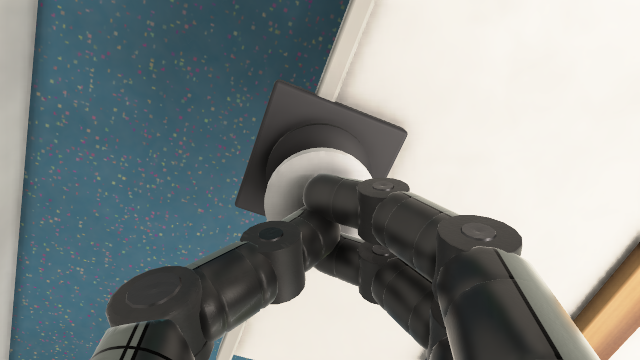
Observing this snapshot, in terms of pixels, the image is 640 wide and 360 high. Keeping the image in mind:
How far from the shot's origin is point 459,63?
0.544 ft

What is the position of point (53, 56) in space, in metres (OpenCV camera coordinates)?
(-0.708, -0.328, 0.902)

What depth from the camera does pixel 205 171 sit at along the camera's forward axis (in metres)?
1.037

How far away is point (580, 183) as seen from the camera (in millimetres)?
193

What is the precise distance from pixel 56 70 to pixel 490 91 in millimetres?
1118

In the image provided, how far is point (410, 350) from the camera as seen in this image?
0.776 feet

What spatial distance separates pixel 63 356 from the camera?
129.5 centimetres

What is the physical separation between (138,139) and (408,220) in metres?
1.069

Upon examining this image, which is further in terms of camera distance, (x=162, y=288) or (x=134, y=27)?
(x=134, y=27)

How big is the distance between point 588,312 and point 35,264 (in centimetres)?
146.9

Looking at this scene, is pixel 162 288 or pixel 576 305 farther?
pixel 576 305

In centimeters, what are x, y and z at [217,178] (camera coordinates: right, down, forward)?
(-31.6, -0.5, 104.7)

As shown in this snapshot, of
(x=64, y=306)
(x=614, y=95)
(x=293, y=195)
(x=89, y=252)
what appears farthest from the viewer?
(x=64, y=306)

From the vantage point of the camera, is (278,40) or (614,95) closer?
(614,95)

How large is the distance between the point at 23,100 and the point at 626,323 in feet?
4.125

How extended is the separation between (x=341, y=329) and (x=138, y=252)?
3.641 ft

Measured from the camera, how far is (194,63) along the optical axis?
36.23 inches

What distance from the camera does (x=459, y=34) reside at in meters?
0.161

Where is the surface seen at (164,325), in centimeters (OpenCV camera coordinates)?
(-3.2, 3.0, 6.9)

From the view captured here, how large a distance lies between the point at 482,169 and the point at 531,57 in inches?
2.35

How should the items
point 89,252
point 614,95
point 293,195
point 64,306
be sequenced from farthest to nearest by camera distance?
point 64,306
point 89,252
point 614,95
point 293,195

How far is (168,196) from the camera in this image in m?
1.063

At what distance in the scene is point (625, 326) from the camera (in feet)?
0.727
